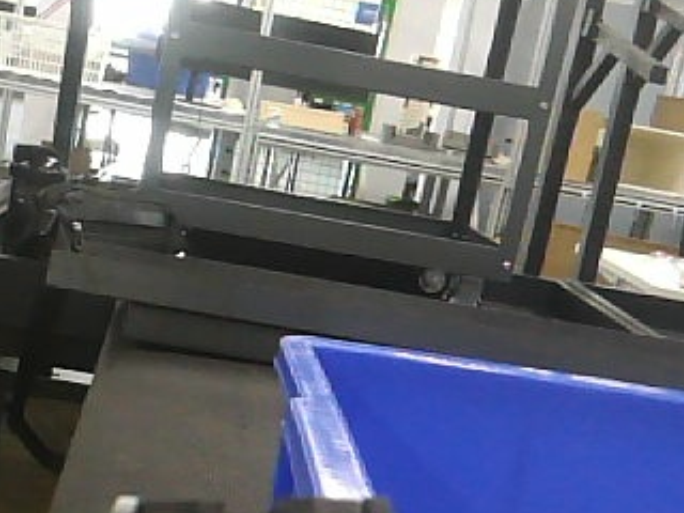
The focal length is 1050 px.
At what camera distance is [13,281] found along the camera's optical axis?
1.505 m

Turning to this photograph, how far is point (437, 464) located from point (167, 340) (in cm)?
59.0

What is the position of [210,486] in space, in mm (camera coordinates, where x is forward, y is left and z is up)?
(790, 99, -174)

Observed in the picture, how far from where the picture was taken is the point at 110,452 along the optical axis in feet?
2.731

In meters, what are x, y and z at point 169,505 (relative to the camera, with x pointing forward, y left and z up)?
(0.108, 0.018, -0.026)

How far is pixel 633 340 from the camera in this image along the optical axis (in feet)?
3.745

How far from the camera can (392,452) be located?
596 mm

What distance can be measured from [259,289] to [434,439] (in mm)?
529

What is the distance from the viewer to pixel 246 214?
1.822 m

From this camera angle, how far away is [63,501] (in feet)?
2.405

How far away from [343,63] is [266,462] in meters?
1.038

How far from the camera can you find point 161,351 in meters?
1.132

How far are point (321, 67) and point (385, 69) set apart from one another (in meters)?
0.106

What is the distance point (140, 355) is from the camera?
110.2 cm

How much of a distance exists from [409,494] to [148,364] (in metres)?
0.525

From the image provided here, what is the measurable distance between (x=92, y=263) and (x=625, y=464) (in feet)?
2.152

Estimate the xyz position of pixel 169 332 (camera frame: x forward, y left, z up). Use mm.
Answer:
(1138, 187, -83)

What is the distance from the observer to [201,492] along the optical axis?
2.539 feet

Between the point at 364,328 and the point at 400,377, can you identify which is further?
the point at 364,328
